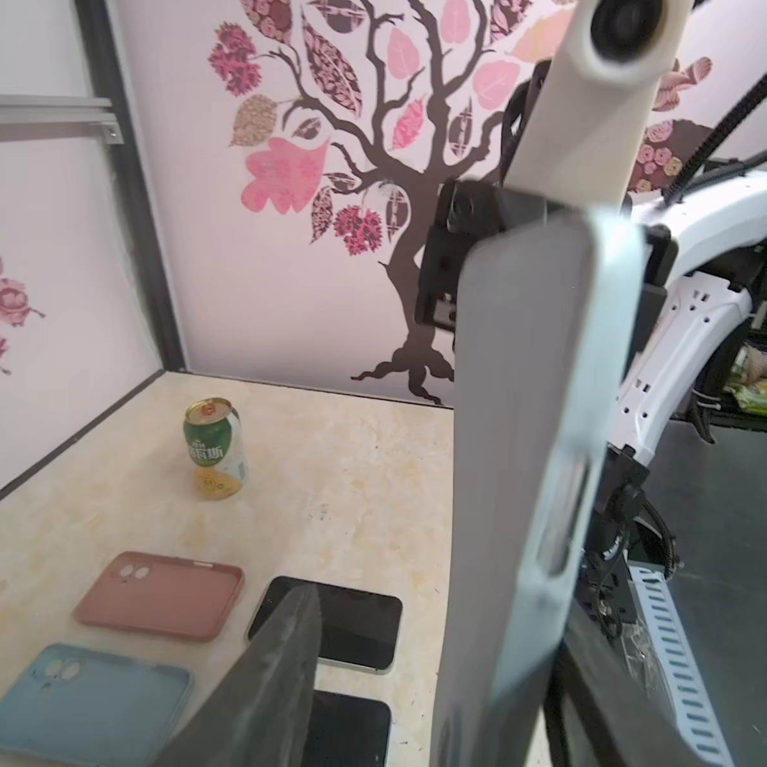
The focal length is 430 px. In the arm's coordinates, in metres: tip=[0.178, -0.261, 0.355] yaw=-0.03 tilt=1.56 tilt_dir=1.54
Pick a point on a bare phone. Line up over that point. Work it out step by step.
Bare phone: pixel (358, 613)
Where the gripper would land: below the image
Error right in the image ≈ -0.060 m
Error up in the image ≈ 0.225 m
Image right, in the arm's axes = (cos(yaw), sin(yaw)) = (cos(-0.03), sin(-0.03)) = (1.000, -0.030)
Image up, in the arm's axes = (-sin(yaw), cos(yaw)) = (0.030, 1.000)
Move = error right × image right + error up × image up = -0.060 × (1.000, -0.030) + 0.225 × (0.030, 1.000) = (-0.053, 0.227) m
Goal = tip + move = (0.178, -0.261) + (-0.053, 0.227) = (0.125, -0.034) m
Length of the move = √((-0.053)² + 0.227²) = 0.233 m
Lined up before the move (within 0.02 m)? 0.233 ≥ 0.02, so no
